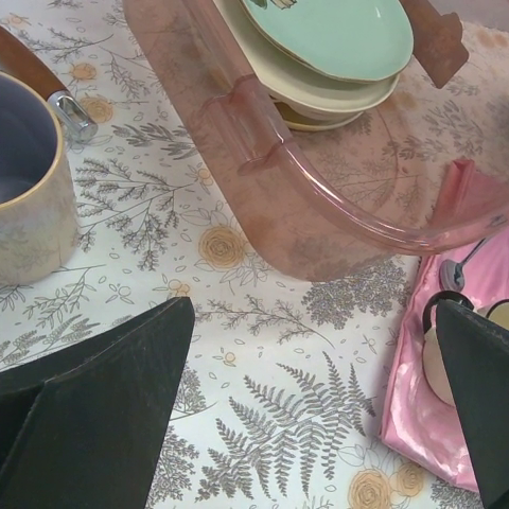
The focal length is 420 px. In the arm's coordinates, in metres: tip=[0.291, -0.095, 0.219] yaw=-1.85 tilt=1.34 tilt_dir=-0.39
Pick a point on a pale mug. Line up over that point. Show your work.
Pale mug: at (32, 216)
Where the gripper would land: (205, 383)
Offset right in the picture ≈ -0.117 m
Offset up in the picture ≈ 0.064 m
Picture right, in the arm's axes = (cos(yaw), sin(yaw)) = (cos(-1.85), sin(-1.85)) = (-0.276, -0.961)
Picture up, in the arm's axes = (-sin(yaw), cos(yaw)) = (0.961, -0.276)
Move = offset right * picture right + offset up * picture up = -0.117 * (-0.276, -0.961) + 0.064 * (0.961, -0.276) = (0.094, 0.095) m
Target = tip + move = (0.291, -0.095) + (0.094, 0.095) = (0.385, 0.000) m
Distance to move = sqrt(0.094^2 + 0.095^2) = 0.134 m
Lined up before moving (within 0.02 m)? 0.134 >= 0.02, so no
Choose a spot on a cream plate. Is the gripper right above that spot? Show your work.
Cream plate: at (321, 98)
Where the gripper would land: (205, 383)
Offset right in the picture ≈ 0.061 m
Offset up in the picture ≈ 0.246 m
Picture right, in the arm's axes = (cos(yaw), sin(yaw)) = (cos(-1.85), sin(-1.85)) = (-0.276, -0.961)
Picture up, in the arm's axes = (-sin(yaw), cos(yaw)) = (0.961, -0.276)
Move = offset right * picture right + offset up * picture up = 0.061 * (-0.276, -0.961) + 0.246 * (0.961, -0.276) = (0.220, -0.127) m
Target = tip + move = (0.291, -0.095) + (0.220, -0.127) = (0.511, -0.222) m
Distance to move = sqrt(0.220^2 + (-0.127)^2) = 0.254 m
Lined up (within 0.02 m)? 0.254 >= 0.02, so no
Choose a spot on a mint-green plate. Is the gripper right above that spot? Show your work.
Mint-green plate: at (350, 39)
Where the gripper would land: (205, 383)
Offset right in the picture ≈ 0.085 m
Offset up in the picture ≈ 0.320 m
Picture right, in the arm's axes = (cos(yaw), sin(yaw)) = (cos(-1.85), sin(-1.85)) = (-0.276, -0.961)
Picture up, in the arm's axes = (-sin(yaw), cos(yaw)) = (0.961, -0.276)
Move = offset right * picture right + offset up * picture up = 0.085 * (-0.276, -0.961) + 0.320 * (0.961, -0.276) = (0.284, -0.170) m
Target = tip + move = (0.291, -0.095) + (0.284, -0.170) = (0.575, -0.265) m
Distance to move = sqrt(0.284^2 + (-0.170)^2) = 0.331 m
Lined up (within 0.02 m)? 0.331 >= 0.02, so no
